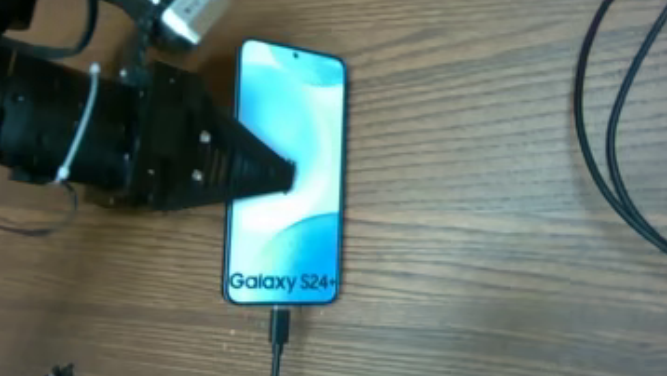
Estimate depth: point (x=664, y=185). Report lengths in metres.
0.346
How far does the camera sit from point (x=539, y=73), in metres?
0.373
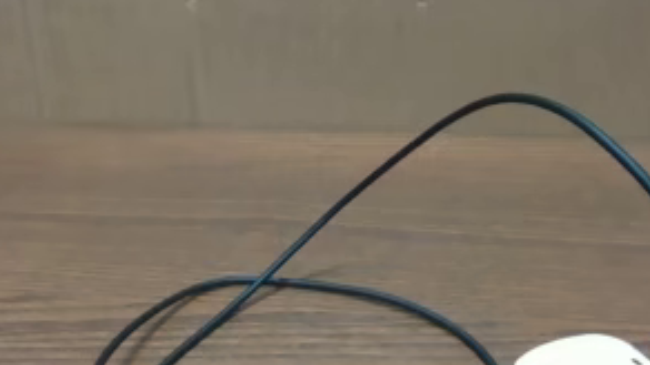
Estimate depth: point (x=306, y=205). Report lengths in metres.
0.525
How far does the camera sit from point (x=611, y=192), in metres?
0.539
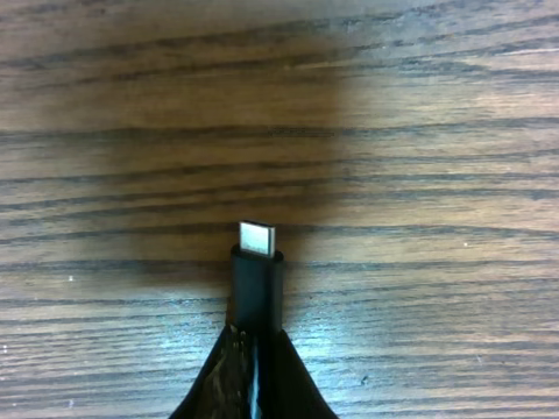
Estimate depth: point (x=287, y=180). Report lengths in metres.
0.082
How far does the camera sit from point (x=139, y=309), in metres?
0.092
